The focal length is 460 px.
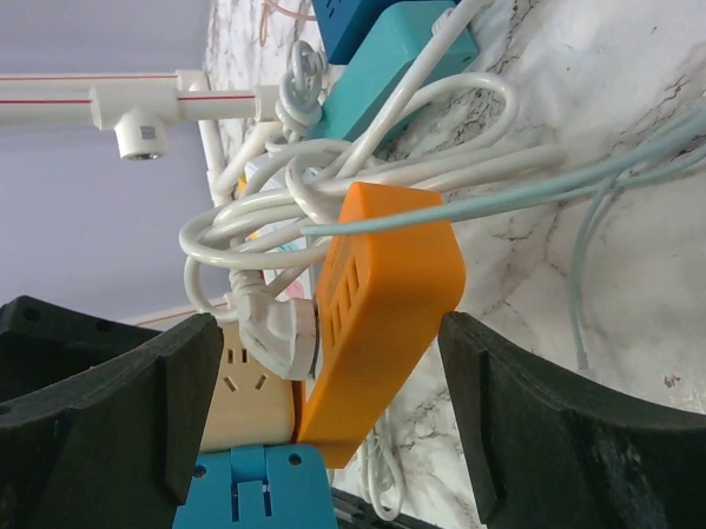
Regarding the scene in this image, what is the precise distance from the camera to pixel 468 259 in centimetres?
28.8

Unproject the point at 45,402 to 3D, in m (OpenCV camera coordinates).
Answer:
(-0.053, 0.024, 0.079)

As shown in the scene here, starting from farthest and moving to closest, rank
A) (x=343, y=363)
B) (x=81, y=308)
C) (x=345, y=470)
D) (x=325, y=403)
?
(x=81, y=308) → (x=345, y=470) → (x=325, y=403) → (x=343, y=363)

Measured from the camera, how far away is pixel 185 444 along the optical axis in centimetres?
11.7

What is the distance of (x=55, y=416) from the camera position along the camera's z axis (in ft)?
0.230

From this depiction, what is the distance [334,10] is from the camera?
0.257 metres

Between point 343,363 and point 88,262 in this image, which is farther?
point 88,262

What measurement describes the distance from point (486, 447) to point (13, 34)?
0.821 m

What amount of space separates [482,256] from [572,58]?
0.116 m

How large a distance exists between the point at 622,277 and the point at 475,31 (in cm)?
14.8

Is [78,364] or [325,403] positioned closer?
[325,403]

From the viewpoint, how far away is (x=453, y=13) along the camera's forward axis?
0.211m

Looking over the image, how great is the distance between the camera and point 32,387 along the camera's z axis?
0.714 ft

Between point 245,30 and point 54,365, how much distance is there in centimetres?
48.4

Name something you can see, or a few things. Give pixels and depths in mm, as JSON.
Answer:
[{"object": "orange power strip", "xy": [382, 297], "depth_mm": 137}]

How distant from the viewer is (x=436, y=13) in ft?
0.762

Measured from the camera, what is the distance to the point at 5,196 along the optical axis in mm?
787

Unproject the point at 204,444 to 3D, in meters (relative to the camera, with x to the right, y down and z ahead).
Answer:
(-0.062, 0.075, 0.192)
